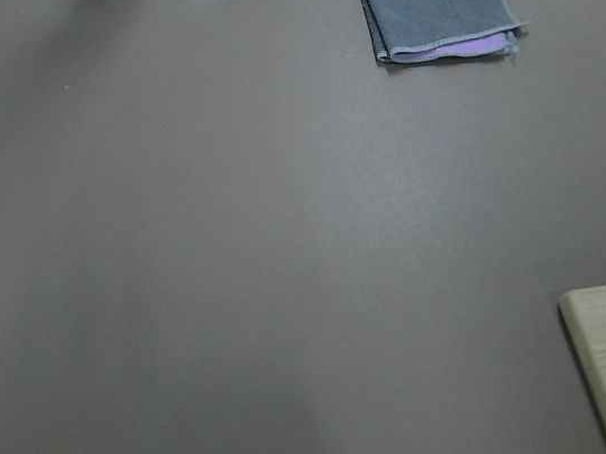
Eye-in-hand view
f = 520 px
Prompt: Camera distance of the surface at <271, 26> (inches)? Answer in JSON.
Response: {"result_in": 19}

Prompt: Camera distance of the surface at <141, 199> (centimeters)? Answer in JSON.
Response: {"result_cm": 40}

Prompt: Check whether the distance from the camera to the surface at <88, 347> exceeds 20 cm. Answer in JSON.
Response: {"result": true}

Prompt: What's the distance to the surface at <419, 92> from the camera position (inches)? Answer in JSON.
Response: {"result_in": 17}

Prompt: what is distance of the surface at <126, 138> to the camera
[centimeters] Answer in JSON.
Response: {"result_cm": 43}

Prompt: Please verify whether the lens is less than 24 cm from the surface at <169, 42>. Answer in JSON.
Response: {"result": false}

